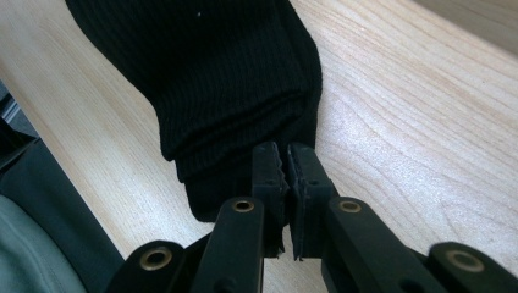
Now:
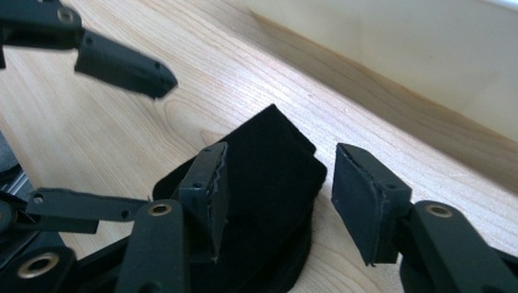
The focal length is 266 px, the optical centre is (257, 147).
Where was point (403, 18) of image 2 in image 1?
out of view
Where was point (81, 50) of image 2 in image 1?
moved
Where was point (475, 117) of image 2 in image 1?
out of view
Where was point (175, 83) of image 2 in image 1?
moved
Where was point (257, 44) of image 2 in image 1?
out of view
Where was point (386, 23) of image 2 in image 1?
out of view
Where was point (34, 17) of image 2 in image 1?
moved
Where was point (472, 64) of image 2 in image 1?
out of view
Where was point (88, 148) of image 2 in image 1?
[69, 47]
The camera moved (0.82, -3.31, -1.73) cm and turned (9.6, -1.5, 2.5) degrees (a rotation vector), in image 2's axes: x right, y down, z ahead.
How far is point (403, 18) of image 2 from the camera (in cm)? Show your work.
In image 1: out of view, so can't triangulate
Depth ~ 10.5 cm
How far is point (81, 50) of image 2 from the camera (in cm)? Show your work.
In image 1: it moved, so can't triangulate
Depth ~ 10.0 cm
